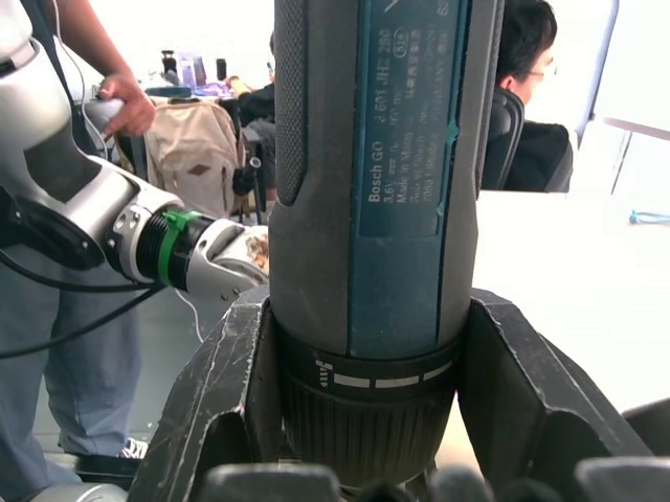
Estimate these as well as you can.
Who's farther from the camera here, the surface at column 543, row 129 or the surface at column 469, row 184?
surface at column 543, row 129
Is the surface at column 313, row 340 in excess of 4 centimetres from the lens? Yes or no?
Yes
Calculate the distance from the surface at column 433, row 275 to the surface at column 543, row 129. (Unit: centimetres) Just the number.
99.9
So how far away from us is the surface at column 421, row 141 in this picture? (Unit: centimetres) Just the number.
6.0
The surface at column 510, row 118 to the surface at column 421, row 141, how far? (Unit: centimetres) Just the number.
89.3
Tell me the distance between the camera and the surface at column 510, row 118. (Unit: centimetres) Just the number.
84.4
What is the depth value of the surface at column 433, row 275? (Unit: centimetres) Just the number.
6.6
